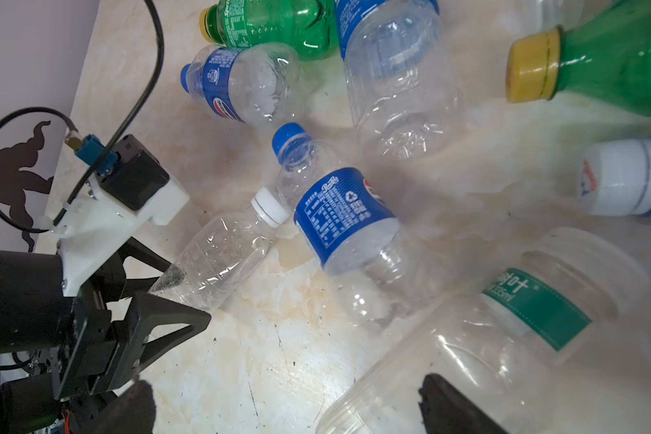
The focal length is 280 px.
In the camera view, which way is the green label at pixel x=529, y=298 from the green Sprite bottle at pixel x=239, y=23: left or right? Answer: Right
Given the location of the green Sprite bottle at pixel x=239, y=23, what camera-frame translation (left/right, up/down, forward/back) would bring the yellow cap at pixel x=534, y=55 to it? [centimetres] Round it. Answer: Left by 16 centimeters, up by 9 centimeters, forward by 10 centimeters
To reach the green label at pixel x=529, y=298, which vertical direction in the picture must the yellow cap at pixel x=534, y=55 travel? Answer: Down
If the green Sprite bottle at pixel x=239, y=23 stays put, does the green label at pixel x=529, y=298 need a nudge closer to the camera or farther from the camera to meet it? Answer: Farther
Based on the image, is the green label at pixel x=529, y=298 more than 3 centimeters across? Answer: No
